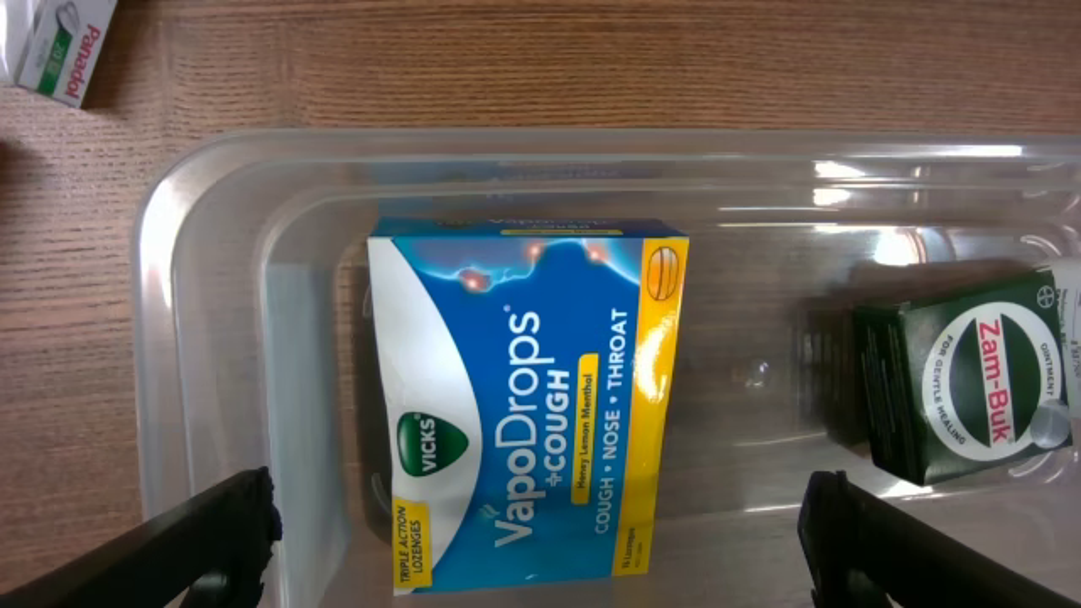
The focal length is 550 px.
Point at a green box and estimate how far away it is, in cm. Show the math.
Pixel: (958, 352)
Edges: (948, 296), (984, 468)
Span in pixels = √((984 - 948)² + (468 - 296)²) = 176 px
True span ≈ 6.2 cm
Depth = focal length × true span / span in pixels = 550 × 6.2 / 176 = 19.4 cm
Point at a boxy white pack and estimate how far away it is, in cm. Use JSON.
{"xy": [54, 53], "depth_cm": 15.3}
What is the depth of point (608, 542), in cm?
16.8
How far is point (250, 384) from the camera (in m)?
0.181
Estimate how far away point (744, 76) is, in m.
0.198
